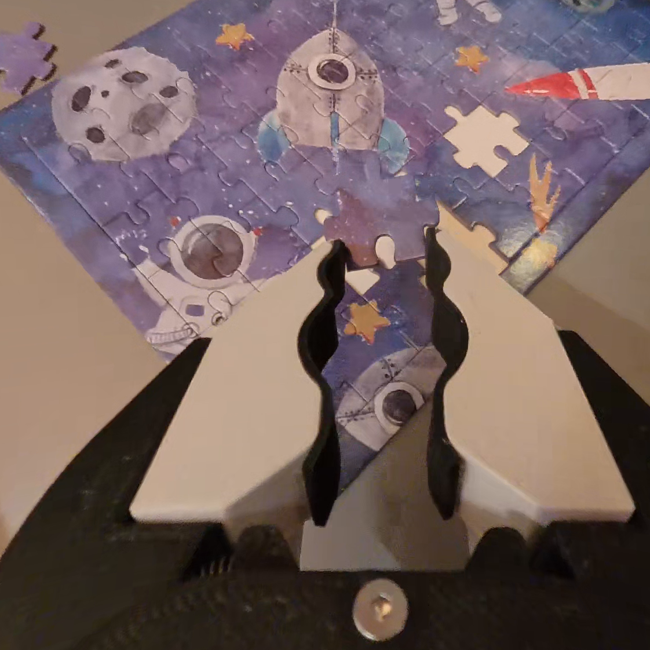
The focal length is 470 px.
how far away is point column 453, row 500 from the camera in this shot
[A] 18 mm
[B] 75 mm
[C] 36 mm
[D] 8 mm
B

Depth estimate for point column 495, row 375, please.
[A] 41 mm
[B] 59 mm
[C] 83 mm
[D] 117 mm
C

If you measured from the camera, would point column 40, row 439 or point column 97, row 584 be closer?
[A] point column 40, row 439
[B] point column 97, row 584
B

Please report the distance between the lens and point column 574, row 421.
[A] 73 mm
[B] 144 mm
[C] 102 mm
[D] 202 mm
A

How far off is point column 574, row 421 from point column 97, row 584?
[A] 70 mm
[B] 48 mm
A

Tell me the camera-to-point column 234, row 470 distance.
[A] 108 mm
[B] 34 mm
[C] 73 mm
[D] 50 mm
C

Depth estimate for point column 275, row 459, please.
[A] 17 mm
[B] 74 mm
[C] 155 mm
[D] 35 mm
B

